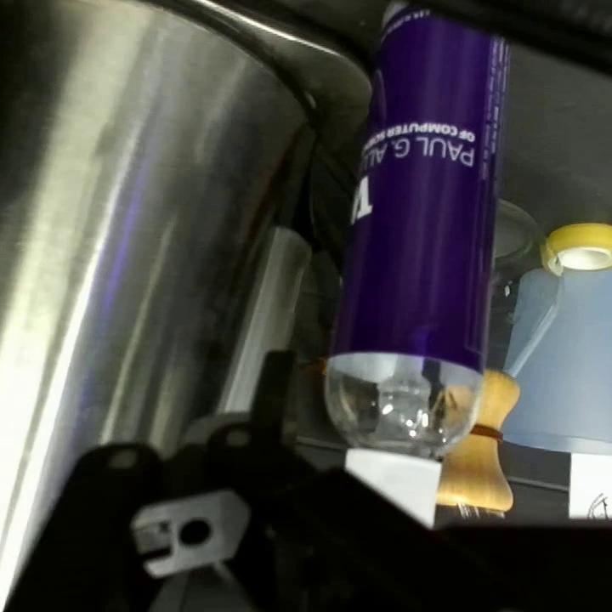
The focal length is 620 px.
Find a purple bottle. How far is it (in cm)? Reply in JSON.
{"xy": [421, 195], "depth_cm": 18.2}
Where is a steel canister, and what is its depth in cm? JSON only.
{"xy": [64, 280], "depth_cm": 20.3}
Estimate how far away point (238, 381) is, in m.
0.215
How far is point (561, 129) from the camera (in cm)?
28.3
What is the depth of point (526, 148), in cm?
30.2
